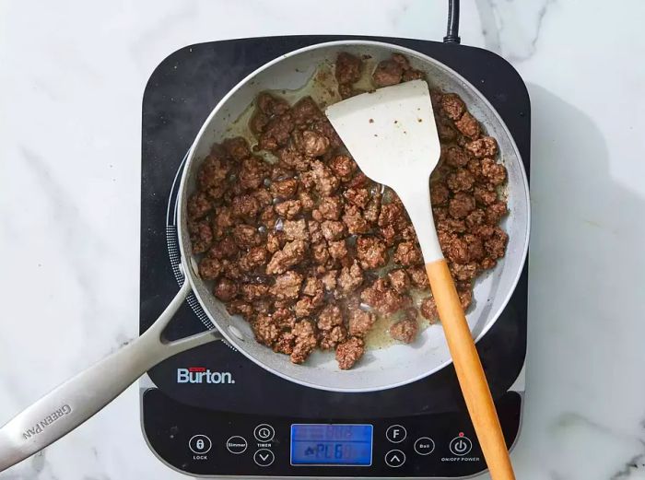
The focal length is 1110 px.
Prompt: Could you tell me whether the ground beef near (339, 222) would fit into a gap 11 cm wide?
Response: No

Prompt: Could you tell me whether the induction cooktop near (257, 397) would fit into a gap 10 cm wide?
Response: No

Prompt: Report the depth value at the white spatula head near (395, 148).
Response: 85.3 cm

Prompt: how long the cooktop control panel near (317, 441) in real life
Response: 29.2 cm

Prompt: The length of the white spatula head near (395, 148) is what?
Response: 13.8 cm

